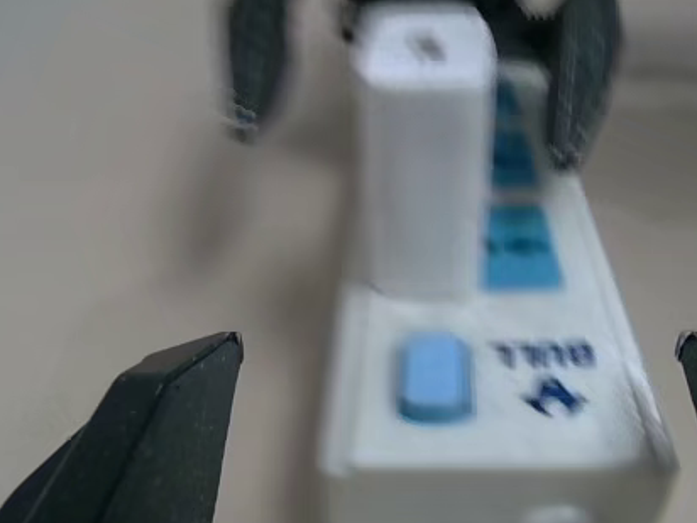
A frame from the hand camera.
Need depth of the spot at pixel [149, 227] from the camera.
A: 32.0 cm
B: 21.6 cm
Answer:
B
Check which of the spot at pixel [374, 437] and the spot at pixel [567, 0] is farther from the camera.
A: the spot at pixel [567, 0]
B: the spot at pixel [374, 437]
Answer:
A
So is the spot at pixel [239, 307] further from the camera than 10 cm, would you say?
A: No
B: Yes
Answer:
B
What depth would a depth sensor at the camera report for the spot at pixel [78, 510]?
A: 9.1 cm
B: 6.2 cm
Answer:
B
